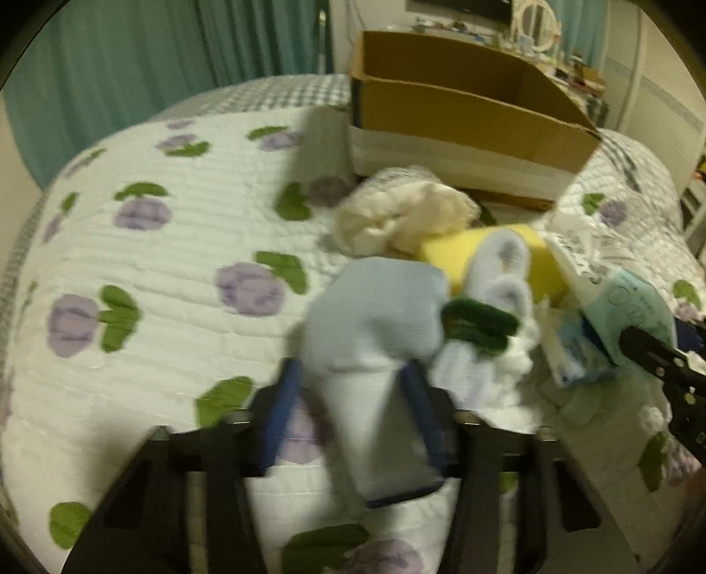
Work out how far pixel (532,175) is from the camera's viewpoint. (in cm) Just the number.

18

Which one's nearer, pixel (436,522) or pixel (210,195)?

pixel (436,522)

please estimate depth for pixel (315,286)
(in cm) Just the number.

19

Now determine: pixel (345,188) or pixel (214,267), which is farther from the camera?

pixel (345,188)

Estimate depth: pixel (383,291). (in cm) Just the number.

12

